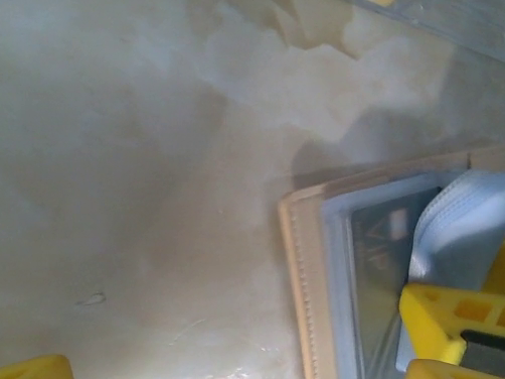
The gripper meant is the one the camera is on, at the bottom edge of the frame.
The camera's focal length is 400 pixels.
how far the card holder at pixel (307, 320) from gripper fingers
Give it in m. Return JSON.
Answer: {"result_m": 0.066}
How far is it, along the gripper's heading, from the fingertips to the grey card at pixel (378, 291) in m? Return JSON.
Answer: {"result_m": 0.060}
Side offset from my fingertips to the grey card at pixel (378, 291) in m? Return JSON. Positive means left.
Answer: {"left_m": -0.055}
